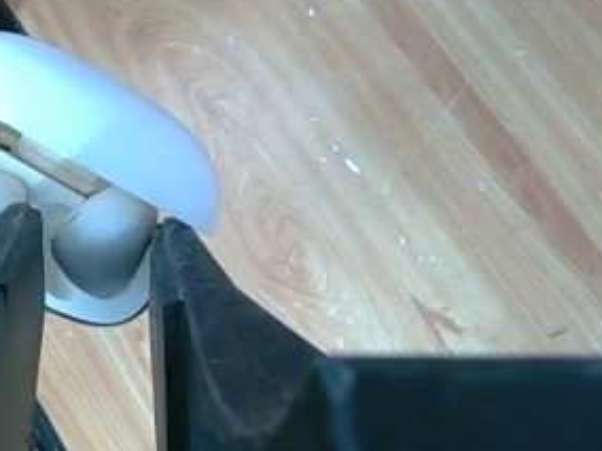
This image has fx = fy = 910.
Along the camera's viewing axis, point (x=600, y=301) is 39.0 cm out.
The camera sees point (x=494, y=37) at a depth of 38.6 cm.
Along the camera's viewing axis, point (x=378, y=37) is 40.0 cm out.
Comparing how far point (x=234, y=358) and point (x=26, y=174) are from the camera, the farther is point (x=26, y=174).
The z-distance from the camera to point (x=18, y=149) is 14.3 cm.
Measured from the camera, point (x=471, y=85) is 39.2 cm away.
